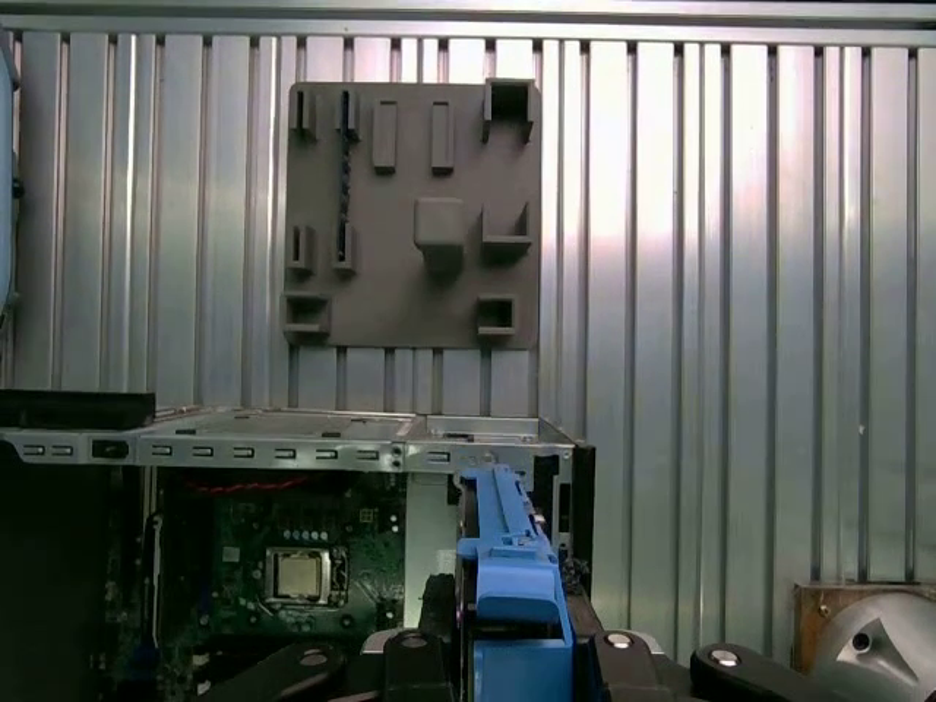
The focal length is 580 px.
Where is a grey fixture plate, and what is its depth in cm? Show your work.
Position in the image: (407, 278)
Endpoints: (410, 85), (410, 347)
Apparent size = 347 − 85 = 262 px
Real size ≈ 21.3 cm
Distance from the camera = focal length × real size ÷ apparent size = 580 × 21.3 ÷ 262 = 47.2 cm
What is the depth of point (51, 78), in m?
0.479
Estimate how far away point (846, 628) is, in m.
0.450
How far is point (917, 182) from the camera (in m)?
0.482
